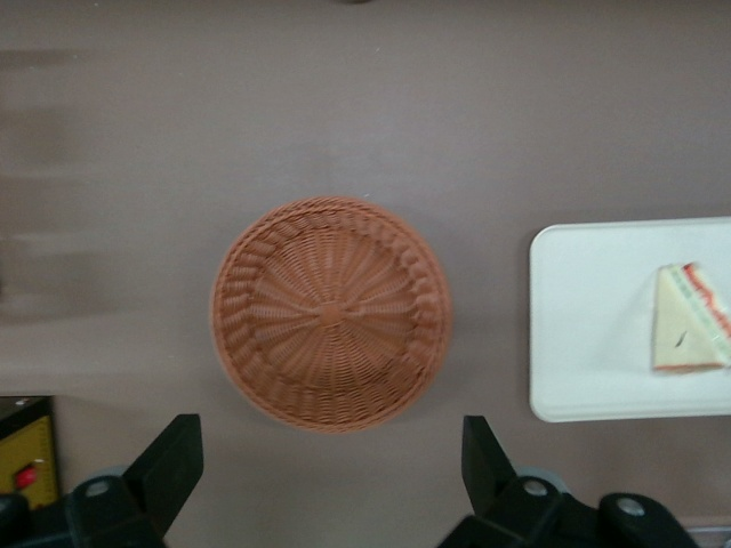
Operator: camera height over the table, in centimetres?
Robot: It's 58.5 cm up.
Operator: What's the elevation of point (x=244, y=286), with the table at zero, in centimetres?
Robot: It's 2.6 cm up.
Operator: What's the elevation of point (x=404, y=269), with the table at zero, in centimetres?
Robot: Its height is 1.8 cm.
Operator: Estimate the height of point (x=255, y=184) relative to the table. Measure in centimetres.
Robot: It's 0.0 cm up.
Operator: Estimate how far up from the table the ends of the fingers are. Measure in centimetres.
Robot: I'd estimate 42.8 cm.
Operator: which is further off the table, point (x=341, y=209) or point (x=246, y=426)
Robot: It's point (x=341, y=209).
